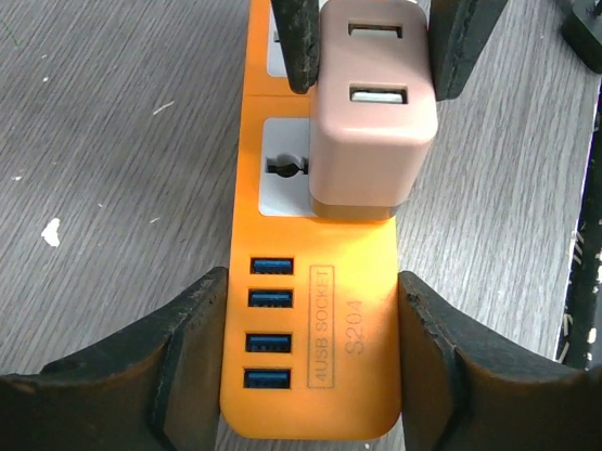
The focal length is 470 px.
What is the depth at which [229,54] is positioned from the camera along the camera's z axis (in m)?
0.203

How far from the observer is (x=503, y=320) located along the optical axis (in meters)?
0.171

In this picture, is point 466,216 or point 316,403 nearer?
point 316,403

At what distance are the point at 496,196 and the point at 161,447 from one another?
15.5 centimetres

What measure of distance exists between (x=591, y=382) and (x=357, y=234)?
0.096 m

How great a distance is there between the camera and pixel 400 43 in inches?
4.04

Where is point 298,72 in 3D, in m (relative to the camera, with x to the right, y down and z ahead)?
(0.000, -0.032, 0.097)

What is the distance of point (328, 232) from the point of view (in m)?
0.136

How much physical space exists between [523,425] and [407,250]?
12.7 centimetres

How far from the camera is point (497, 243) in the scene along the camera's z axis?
0.592 ft

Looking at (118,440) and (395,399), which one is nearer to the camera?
(118,440)

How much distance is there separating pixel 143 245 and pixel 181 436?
0.094 meters

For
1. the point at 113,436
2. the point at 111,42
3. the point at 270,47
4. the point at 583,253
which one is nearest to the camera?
the point at 113,436

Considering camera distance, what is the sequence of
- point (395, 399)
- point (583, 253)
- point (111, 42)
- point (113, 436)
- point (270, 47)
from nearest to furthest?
point (113, 436)
point (395, 399)
point (270, 47)
point (583, 253)
point (111, 42)

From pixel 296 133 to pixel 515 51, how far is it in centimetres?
13.0

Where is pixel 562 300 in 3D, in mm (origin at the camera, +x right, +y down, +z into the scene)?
(100, 29, 174)

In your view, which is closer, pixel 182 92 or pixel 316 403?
pixel 316 403

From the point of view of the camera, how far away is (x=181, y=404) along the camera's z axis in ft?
0.310

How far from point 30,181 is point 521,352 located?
0.584 feet

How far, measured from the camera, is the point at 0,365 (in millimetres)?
160

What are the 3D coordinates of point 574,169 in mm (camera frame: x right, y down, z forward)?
(115, -23, 192)

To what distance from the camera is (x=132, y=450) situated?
71 mm

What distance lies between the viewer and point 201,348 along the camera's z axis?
11.0cm
